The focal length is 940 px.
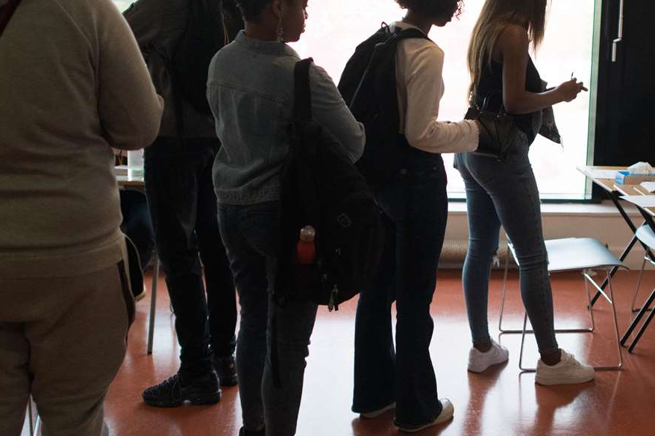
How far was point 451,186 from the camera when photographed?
5482 millimetres

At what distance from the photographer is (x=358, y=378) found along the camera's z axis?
3.12 metres

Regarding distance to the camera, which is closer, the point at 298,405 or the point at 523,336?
the point at 298,405

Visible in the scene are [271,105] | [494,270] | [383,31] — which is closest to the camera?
[271,105]

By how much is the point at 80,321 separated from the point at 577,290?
131 inches

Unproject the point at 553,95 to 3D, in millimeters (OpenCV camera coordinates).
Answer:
(730, -395, 2972)

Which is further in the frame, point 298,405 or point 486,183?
point 486,183

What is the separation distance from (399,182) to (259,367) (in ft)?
2.11

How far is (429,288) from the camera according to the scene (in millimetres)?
2833

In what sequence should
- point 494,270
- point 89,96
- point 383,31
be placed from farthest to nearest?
point 494,270
point 383,31
point 89,96

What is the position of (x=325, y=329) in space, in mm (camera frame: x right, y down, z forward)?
(-5, 486, 4107)

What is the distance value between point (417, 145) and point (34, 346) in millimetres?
1158

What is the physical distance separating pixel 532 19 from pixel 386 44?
2.15 feet

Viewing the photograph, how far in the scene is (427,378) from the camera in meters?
3.03

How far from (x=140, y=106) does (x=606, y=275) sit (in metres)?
3.72

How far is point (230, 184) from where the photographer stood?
233 centimetres

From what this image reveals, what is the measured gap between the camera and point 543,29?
3062mm

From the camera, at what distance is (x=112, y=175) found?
77.7 inches

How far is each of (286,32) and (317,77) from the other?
6.1 inches

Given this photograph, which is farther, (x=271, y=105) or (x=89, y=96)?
(x=271, y=105)

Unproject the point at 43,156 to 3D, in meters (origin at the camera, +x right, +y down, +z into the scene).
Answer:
(-0.53, -0.12, 1.80)

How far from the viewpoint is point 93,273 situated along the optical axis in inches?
74.7

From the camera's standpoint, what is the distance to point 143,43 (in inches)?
118
